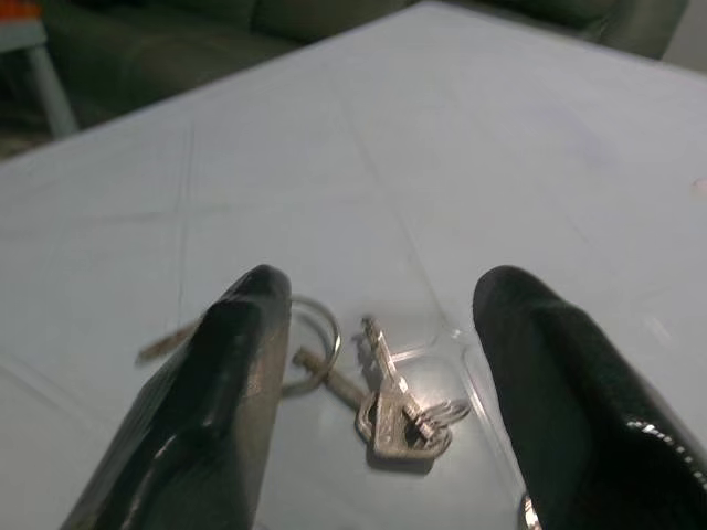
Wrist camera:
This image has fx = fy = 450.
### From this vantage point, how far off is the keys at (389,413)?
Approximately 15.0 centimeters.

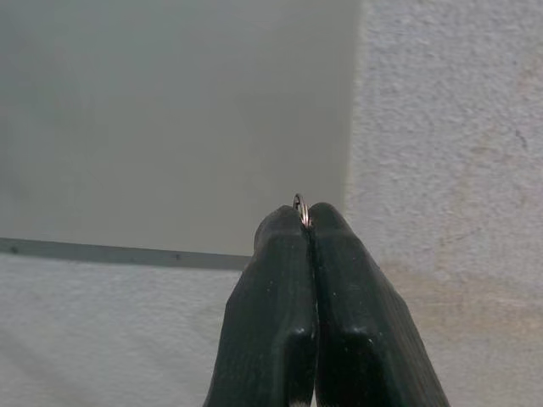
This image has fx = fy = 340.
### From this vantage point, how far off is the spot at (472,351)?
Approximately 14.7 centimeters.

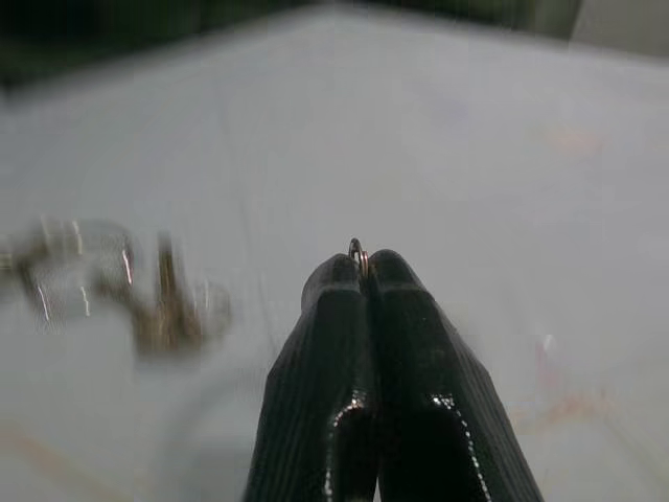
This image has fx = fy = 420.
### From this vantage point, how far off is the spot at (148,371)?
Approximately 14.1 centimeters.

